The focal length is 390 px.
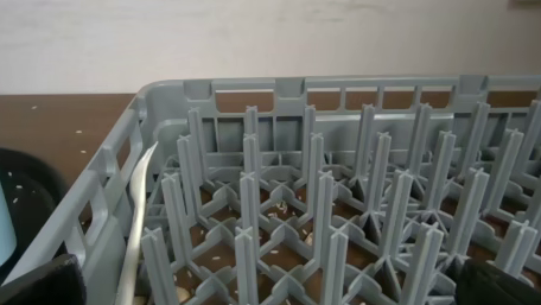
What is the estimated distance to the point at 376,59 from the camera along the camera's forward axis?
1.974 feet

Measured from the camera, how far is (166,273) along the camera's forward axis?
0.768 ft

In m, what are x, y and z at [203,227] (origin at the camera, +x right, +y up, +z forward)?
(-0.060, -0.066, 0.344)

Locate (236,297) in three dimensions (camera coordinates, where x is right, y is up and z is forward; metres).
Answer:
(-0.024, -0.103, 0.279)

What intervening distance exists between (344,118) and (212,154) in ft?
0.49

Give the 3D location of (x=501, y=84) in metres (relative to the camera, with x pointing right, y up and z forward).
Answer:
(0.240, 0.071, 0.398)

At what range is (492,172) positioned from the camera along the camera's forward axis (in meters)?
0.34

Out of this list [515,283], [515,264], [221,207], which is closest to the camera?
[515,283]

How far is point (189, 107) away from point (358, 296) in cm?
24.8

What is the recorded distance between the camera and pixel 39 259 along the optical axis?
0.20 meters

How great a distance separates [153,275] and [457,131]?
34.8 cm

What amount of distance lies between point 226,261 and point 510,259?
8.09 inches

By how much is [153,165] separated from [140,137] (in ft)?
0.19

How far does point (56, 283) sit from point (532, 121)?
1.358 feet

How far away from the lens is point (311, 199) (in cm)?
34.9

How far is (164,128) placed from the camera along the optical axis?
40.9 cm

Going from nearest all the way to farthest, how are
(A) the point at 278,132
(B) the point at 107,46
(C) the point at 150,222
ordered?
(C) the point at 150,222 → (A) the point at 278,132 → (B) the point at 107,46

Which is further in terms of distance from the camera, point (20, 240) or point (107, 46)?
point (107, 46)

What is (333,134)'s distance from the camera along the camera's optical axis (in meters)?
0.42

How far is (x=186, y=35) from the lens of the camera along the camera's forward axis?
0.58 metres

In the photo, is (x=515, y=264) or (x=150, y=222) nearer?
(x=515, y=264)

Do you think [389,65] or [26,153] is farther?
[389,65]

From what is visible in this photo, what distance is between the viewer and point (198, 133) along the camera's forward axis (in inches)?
16.07
